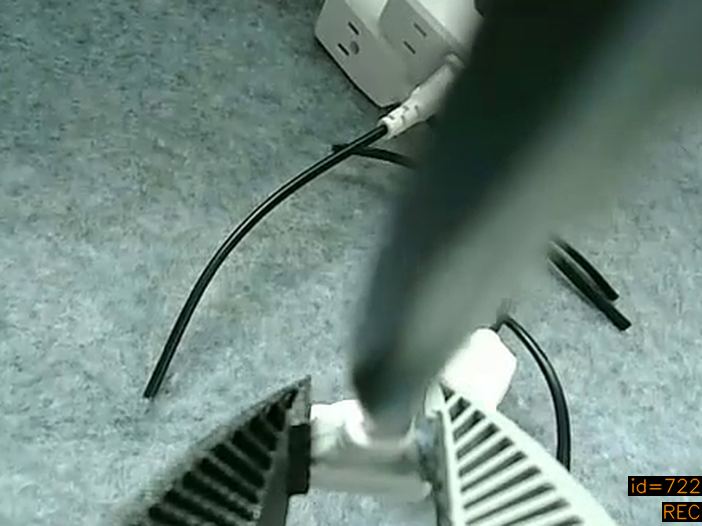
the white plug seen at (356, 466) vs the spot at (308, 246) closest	the white plug seen at (356, 466)
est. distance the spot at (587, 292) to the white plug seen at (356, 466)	19.9 cm
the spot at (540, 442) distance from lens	25.2 cm
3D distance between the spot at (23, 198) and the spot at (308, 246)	9.5 cm
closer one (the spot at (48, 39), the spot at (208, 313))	the spot at (208, 313)
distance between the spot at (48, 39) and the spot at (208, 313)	12.6 cm
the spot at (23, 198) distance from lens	23.7 cm
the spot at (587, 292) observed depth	29.7 cm
